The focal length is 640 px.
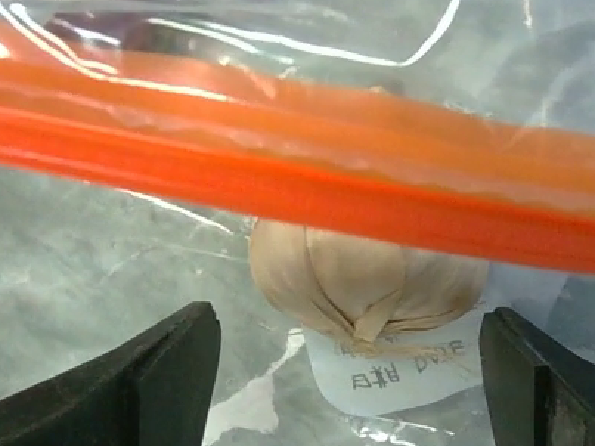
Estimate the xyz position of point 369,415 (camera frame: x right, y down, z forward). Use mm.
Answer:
(20, 54, 176)

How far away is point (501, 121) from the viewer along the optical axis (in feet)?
0.476

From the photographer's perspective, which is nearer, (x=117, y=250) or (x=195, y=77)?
(x=195, y=77)

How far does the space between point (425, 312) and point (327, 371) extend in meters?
0.038

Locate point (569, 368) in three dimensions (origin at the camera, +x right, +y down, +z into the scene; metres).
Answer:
(0.042, 0.023, 0.095)

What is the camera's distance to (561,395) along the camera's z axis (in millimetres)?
84

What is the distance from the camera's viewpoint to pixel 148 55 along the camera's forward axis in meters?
0.159

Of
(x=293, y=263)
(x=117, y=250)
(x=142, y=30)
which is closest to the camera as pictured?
(x=293, y=263)

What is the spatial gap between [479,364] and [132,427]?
0.095 m

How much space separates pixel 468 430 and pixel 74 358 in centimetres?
11.7

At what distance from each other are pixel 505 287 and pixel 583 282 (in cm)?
1.9

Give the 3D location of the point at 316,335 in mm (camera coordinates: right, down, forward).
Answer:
(5, 29, 162)

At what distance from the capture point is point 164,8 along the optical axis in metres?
0.157

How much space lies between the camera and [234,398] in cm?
18.7

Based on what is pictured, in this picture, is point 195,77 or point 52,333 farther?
point 52,333

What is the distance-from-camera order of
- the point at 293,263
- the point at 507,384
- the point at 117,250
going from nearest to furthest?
the point at 507,384 → the point at 293,263 → the point at 117,250

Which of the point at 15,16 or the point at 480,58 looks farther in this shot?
the point at 15,16

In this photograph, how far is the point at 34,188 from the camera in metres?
0.186

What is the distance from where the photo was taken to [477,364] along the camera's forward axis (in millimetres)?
161

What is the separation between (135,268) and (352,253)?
76 millimetres

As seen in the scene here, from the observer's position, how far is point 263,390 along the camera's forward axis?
0.602 ft

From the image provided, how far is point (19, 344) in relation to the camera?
0.202 m

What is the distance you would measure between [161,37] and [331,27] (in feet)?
0.135
